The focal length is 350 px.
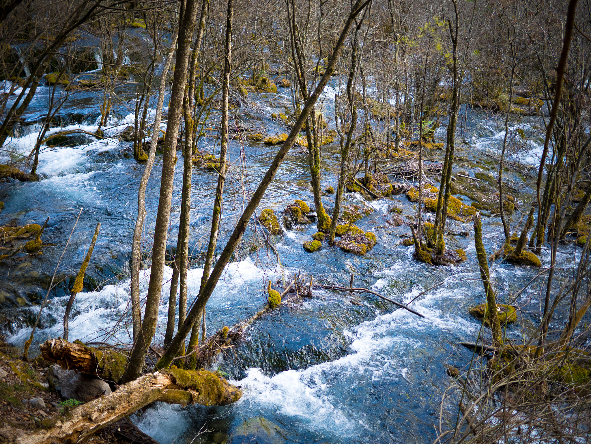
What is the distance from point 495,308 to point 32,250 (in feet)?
30.9

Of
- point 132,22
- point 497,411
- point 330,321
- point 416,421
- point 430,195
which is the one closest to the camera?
point 497,411

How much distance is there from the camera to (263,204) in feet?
36.4

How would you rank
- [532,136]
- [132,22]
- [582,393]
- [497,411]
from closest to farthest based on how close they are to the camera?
[497,411]
[582,393]
[132,22]
[532,136]

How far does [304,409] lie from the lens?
5277 millimetres

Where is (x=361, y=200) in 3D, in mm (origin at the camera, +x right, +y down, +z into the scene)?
(2350, -763, 12328)

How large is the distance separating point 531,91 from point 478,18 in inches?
455

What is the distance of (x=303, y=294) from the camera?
7.59 metres

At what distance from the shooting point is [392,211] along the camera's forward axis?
11812mm

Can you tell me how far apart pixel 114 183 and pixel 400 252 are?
370 inches

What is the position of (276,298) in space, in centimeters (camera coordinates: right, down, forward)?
(-40, 160, 726)

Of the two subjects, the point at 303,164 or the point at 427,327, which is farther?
the point at 303,164

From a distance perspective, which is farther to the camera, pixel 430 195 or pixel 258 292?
pixel 430 195

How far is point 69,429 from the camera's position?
261 centimetres

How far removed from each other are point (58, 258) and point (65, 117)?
29.9ft

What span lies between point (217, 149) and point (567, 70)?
36.9 ft

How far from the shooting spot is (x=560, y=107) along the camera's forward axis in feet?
26.4

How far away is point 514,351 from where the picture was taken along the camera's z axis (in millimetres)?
4680

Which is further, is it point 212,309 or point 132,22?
point 132,22

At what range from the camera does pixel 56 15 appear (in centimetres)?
837

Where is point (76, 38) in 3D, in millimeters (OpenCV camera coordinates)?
(-7319, -6132, 11617)

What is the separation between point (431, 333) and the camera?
6.90 metres

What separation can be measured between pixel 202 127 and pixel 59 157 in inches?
389
